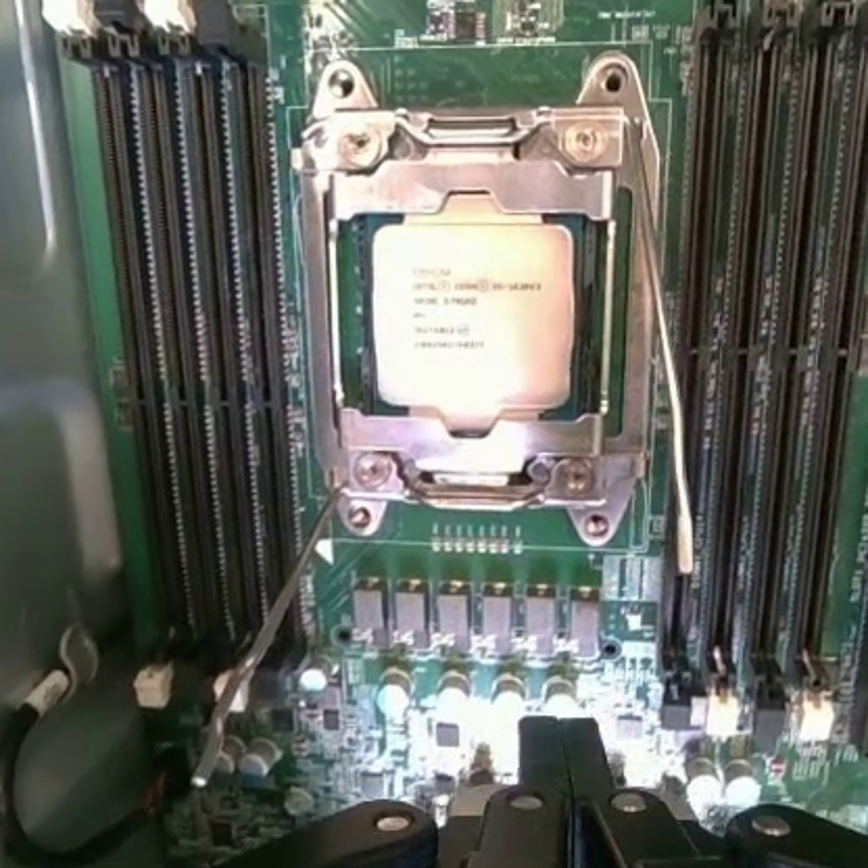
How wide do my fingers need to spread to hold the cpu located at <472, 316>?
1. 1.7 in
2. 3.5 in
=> 1
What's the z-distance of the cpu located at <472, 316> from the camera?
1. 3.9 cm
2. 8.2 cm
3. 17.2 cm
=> 3
